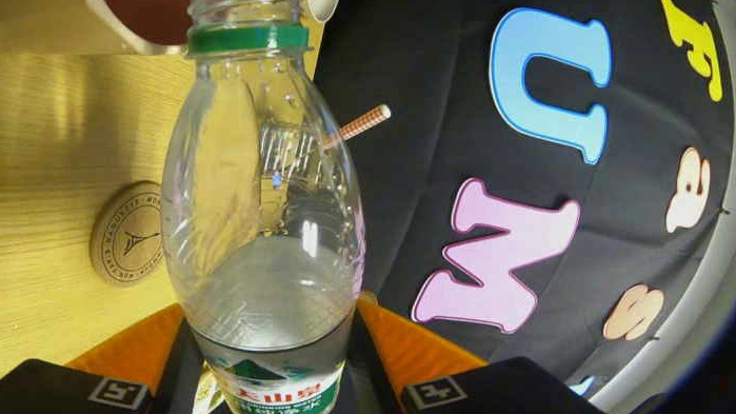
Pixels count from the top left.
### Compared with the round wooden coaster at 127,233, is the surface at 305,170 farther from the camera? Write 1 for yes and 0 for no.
0

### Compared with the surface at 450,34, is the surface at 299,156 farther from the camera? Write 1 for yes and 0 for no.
0

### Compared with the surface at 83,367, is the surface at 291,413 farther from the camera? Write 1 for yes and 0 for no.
1

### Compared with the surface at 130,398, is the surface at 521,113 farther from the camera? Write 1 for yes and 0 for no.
1

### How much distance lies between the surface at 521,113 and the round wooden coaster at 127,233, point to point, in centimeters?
65.9

